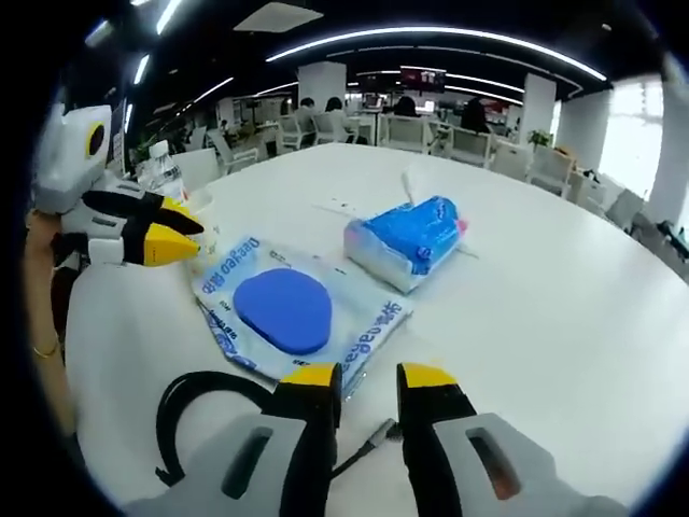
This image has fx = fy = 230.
1. Checking: how far is the surface at (208, 337) from my camera right now (cm)? Format: JSON
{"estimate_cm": 17.8}
2. Between the surface at (178, 309) and the surface at (495, 387), what's closest to the camera? Format: JSON
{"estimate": "surface at (495, 387)"}
3. Range to the surface at (374, 326) (cm)? Format: JSON
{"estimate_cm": 18.5}
4. what is distance of the surface at (247, 316) to the camera
(Unit: cm) Format: JSON
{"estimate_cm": 19.0}
5. Guess how far the surface at (264, 253) is from the lens. (Unit: cm) Format: JSON
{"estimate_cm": 25.5}
6. Q: distance between the surface at (208, 337) and the surface at (374, 326) (cm)? Format: JSON
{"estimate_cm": 16.3}
7. Let me know the depth of the surface at (223, 169). (Unit: cm) Format: JSON
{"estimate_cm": 170.9}
